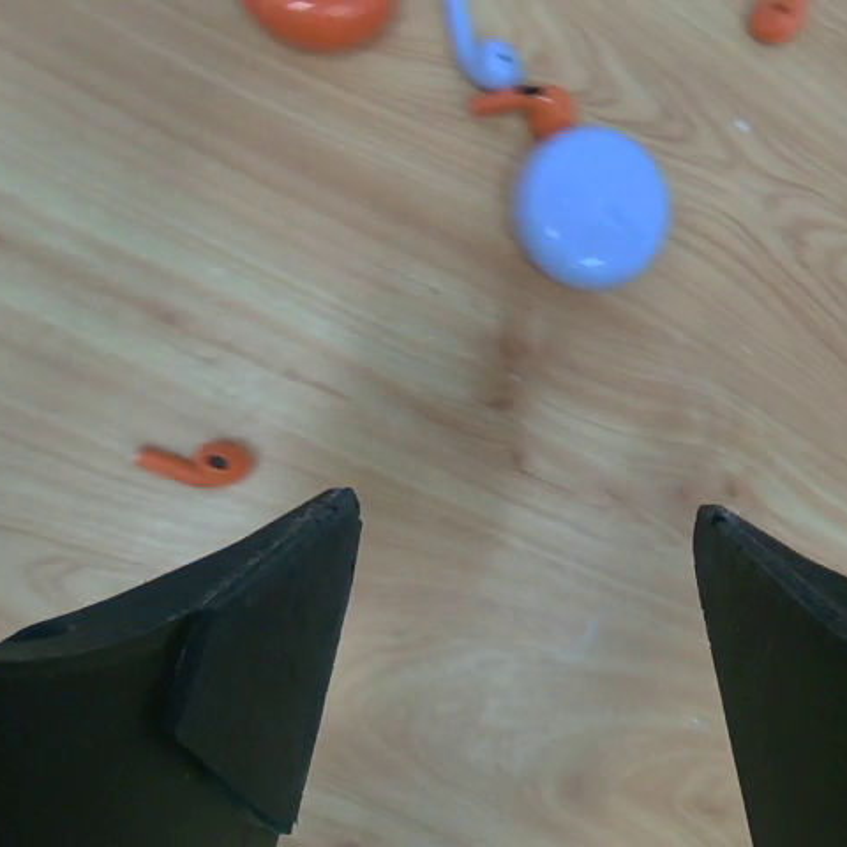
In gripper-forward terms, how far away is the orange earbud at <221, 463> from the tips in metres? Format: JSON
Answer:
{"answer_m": 0.040}
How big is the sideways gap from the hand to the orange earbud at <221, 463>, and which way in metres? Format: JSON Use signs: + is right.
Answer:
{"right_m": -0.090}
